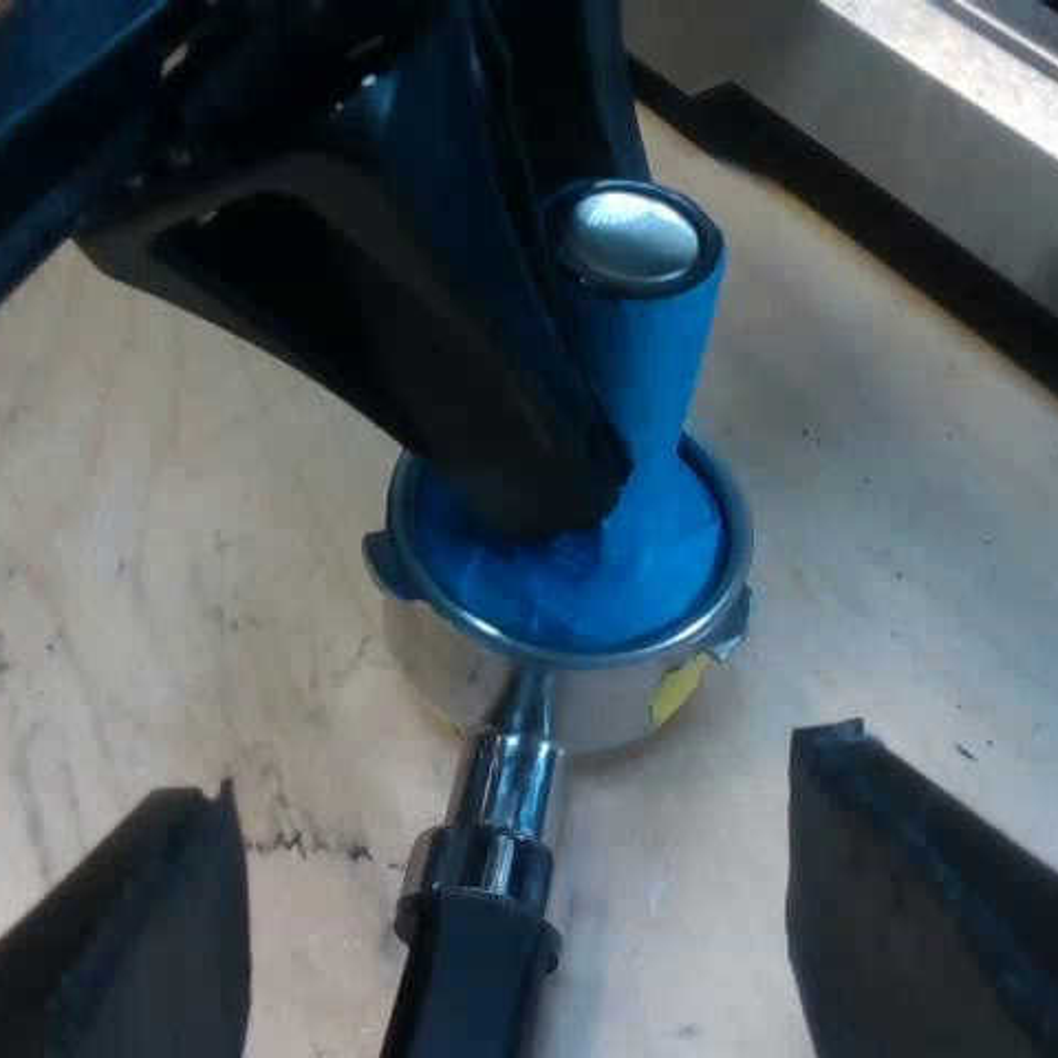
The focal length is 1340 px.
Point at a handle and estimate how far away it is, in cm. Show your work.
Location: (483, 953)
Endpoints: (404, 970), (540, 989)
Apparent size = √((540 − 404)² + (989 − 970)²) = 137 px
Physical size ≈ 2.0 cm
Depth = focal length × physical size ÷ apparent size = 1340 × 2.0 ÷ 137 = 19.6 cm
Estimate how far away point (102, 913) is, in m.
0.093
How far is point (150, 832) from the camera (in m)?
0.107
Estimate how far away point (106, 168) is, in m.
0.134
